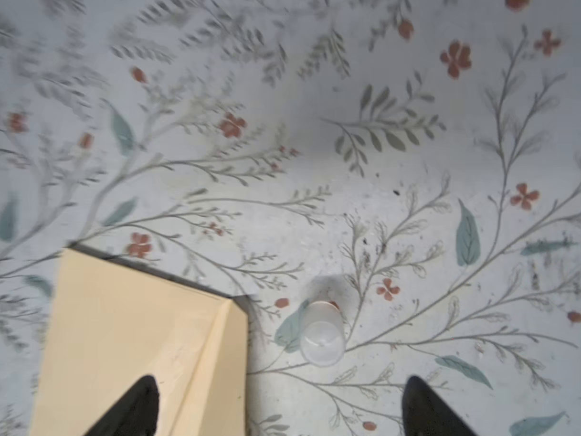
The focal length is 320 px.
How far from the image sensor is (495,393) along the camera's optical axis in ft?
0.627

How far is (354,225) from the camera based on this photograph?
7.39 inches

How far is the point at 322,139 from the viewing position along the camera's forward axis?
0.184 metres

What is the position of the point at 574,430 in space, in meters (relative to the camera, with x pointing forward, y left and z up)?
(0.190, -0.161, -0.113)

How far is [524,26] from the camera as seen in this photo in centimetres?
17.1

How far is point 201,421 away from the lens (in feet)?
0.673

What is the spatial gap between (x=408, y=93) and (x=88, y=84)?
189 mm

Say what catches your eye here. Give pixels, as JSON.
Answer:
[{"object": "small clear cap", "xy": [322, 334]}]

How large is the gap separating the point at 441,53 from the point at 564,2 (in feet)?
0.211

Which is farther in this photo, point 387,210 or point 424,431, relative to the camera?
point 387,210

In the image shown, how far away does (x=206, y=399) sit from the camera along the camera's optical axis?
0.204 m

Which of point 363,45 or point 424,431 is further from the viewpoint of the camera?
point 363,45

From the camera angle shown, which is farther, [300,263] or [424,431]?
[300,263]

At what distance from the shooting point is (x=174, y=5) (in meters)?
0.182

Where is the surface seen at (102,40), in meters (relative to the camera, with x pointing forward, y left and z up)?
(0.187, 0.113, 0.100)

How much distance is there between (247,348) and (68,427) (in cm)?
13.4

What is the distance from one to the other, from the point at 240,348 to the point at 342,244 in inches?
3.30

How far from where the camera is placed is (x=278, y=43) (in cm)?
18.1
